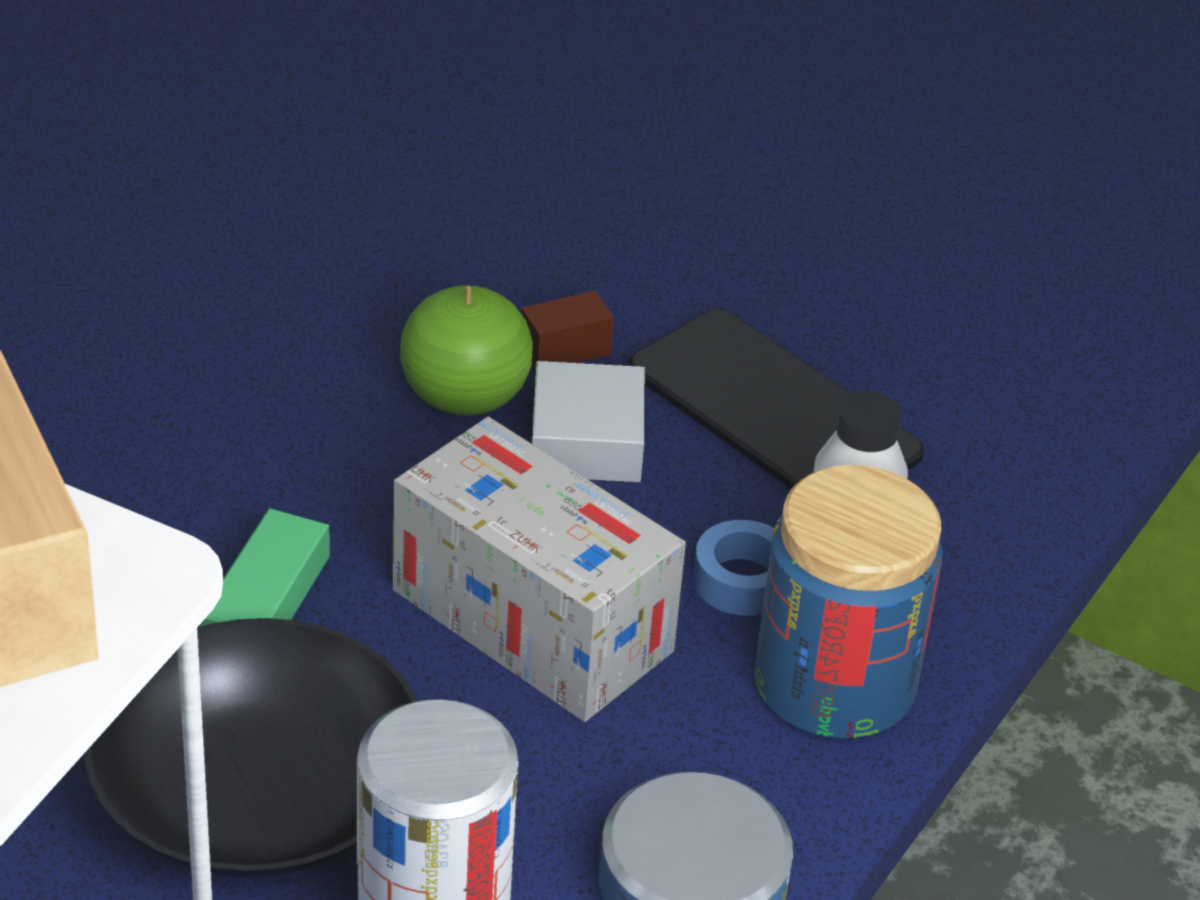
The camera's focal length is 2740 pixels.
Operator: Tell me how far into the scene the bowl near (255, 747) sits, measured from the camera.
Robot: 128 cm
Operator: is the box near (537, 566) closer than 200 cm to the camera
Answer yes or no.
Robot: yes
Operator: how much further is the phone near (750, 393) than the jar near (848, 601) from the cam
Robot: 24 cm
